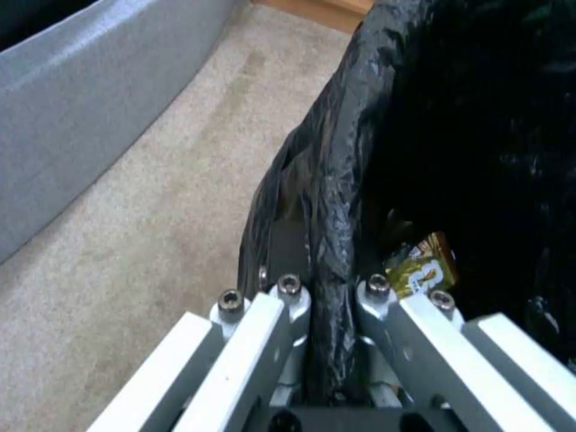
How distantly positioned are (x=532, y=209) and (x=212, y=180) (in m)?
0.46

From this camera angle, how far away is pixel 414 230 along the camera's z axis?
284mm

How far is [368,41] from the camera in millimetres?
116

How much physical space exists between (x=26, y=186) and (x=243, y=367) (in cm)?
48.8

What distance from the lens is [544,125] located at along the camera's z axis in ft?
0.60

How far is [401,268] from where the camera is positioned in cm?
26.9

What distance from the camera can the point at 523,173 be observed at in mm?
201

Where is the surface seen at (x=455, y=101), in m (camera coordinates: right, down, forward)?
(0.115, -0.058, 0.198)

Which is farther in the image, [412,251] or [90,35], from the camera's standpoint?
[90,35]

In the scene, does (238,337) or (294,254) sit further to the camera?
(294,254)

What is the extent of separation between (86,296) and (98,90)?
0.23 metres

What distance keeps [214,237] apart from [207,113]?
0.24m

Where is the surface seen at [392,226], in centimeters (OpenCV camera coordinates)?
(10.1, 0.8, 28.4)

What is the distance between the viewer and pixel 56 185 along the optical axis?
0.44 metres

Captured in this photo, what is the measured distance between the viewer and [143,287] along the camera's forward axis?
428mm

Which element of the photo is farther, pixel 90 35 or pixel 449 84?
pixel 90 35

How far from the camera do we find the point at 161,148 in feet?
1.83

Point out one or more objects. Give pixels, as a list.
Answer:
- bin (339, 210)
